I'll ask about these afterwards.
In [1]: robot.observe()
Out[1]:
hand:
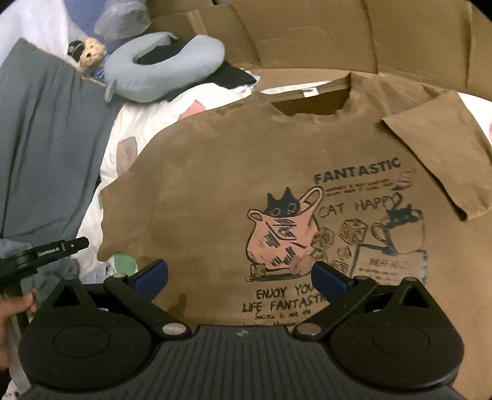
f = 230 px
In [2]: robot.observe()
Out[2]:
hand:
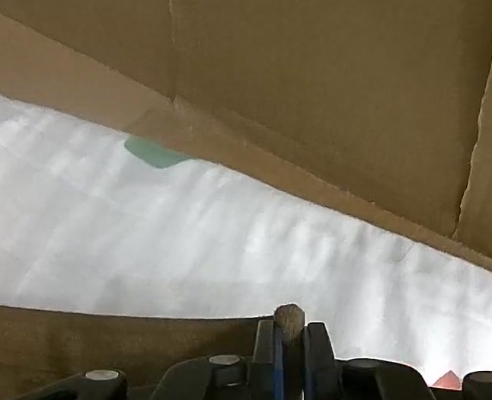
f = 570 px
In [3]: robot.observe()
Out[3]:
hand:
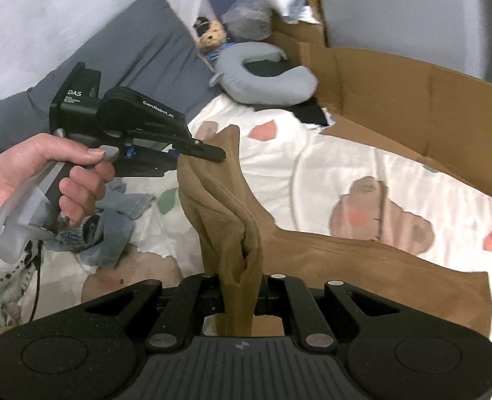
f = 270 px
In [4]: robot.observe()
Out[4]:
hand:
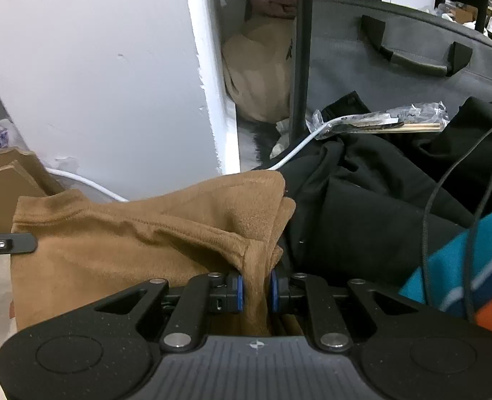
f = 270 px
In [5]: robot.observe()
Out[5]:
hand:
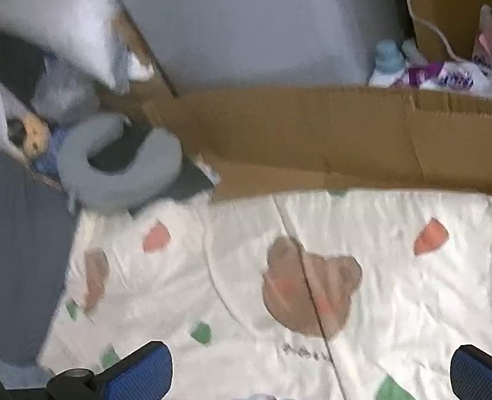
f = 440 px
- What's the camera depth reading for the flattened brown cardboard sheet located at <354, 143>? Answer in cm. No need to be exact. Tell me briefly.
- 83cm from the camera.
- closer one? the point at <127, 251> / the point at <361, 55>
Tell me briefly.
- Should be the point at <361, 55>.
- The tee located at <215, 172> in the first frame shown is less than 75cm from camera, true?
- yep
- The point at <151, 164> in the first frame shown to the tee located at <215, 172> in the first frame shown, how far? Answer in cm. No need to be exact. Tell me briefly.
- About 13cm.
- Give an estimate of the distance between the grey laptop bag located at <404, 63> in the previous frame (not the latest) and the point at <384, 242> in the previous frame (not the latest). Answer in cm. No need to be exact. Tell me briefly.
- Looks like 29cm.
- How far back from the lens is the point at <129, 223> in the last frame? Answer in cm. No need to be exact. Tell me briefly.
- Close to 98cm.
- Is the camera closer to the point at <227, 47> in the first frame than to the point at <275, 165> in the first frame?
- nope
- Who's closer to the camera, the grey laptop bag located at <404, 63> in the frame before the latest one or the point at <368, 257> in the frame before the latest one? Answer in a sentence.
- That's the point at <368, 257> in the frame before the latest one.
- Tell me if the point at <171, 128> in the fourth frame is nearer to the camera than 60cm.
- yep
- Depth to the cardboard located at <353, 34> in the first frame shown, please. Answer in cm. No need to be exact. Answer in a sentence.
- The camera is 31cm from the cardboard located at <353, 34> in the first frame shown.
